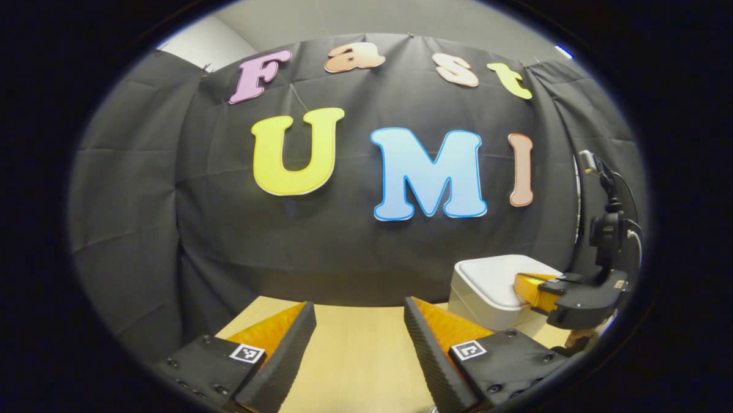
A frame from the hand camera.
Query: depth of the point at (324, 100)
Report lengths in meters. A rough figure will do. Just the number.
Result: 0.60
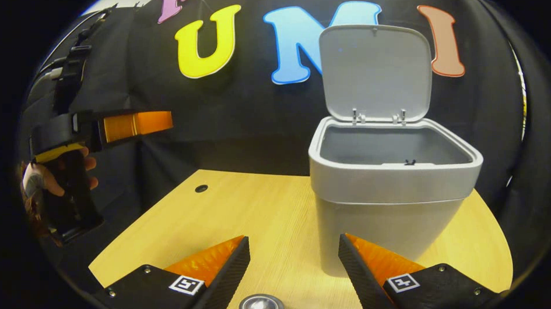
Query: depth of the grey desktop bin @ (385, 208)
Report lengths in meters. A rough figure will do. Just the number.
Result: 0.16
